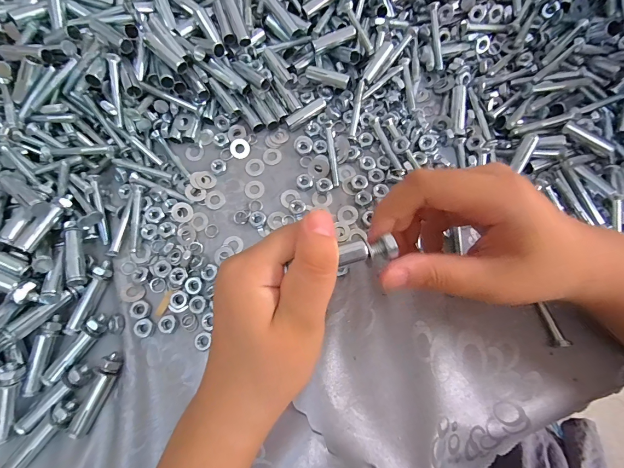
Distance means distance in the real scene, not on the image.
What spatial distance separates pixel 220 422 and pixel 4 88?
0.306 m

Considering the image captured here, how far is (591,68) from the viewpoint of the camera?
27.6 centimetres

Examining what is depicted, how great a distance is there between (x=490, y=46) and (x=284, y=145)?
20.7 centimetres

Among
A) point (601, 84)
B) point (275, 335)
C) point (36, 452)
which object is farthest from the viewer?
point (601, 84)

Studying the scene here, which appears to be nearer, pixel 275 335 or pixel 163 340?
pixel 275 335

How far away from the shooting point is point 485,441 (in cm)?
21.3

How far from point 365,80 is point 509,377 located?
25.8 centimetres

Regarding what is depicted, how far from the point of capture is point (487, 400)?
218mm

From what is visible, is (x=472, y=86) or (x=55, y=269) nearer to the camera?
(x=55, y=269)

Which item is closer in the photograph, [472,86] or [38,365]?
[38,365]

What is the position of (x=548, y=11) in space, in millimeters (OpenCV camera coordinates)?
(212, -200, 284)

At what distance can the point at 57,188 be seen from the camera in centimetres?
24.5

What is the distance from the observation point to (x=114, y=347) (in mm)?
227

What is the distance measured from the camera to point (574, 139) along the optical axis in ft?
0.849

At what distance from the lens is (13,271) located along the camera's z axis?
0.214 meters

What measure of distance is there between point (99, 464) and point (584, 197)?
1.314 feet

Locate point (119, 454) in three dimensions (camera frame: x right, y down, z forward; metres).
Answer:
(-0.129, 0.147, 0.209)

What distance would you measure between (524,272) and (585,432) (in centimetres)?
34.6

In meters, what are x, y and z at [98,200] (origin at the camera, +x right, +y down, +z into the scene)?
(-0.171, -0.027, 0.251)

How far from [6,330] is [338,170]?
261mm

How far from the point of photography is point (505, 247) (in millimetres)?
150

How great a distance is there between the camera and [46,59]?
0.251m

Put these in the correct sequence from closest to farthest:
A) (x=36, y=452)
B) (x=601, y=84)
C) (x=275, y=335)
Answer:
1. (x=275, y=335)
2. (x=36, y=452)
3. (x=601, y=84)
